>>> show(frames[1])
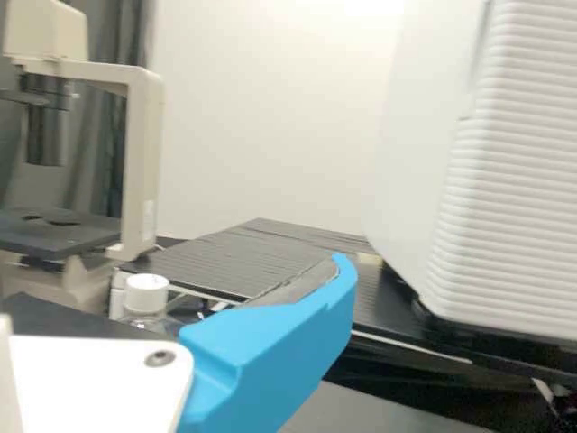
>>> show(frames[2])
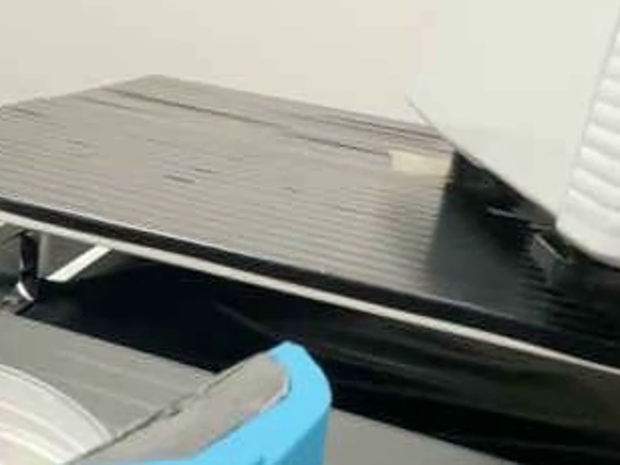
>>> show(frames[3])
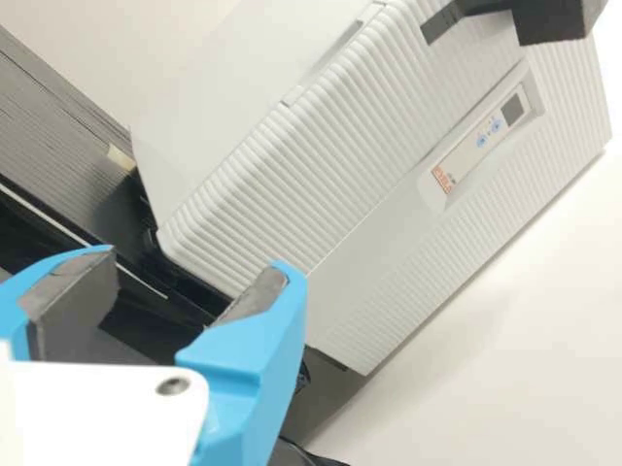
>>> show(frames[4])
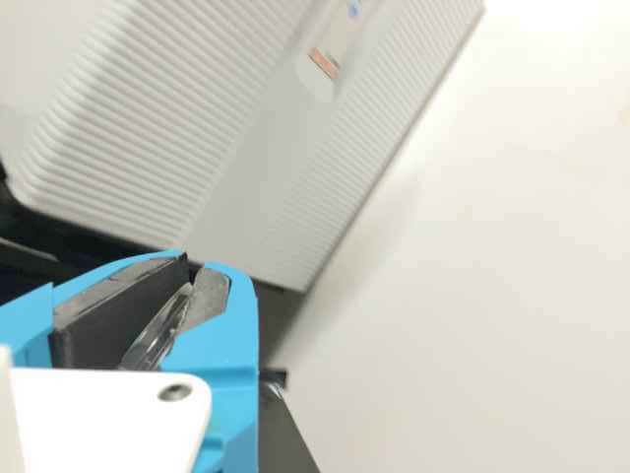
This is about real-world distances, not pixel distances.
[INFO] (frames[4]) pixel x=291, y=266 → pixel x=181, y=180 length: 19 centimetres
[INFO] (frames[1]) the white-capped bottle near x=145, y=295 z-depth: 40 centimetres
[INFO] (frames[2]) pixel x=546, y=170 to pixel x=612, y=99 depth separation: 6 centimetres
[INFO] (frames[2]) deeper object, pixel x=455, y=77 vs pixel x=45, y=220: pixel x=455, y=77
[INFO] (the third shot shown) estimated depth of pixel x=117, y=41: 97 centimetres
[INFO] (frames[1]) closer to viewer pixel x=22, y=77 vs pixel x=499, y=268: pixel x=499, y=268
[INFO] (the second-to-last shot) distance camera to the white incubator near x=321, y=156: 38 centimetres
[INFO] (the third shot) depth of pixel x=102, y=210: 48 centimetres
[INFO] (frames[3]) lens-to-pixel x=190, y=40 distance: 100 centimetres
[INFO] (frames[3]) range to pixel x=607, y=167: 50 centimetres
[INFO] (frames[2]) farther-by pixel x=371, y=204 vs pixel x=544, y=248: 19 centimetres
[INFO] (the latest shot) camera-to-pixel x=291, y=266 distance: 52 centimetres
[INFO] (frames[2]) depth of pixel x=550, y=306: 41 centimetres
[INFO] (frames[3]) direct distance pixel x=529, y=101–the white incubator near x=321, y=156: 22 centimetres
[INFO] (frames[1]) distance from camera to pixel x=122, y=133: 122 centimetres
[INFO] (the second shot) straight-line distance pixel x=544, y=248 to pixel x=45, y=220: 21 centimetres
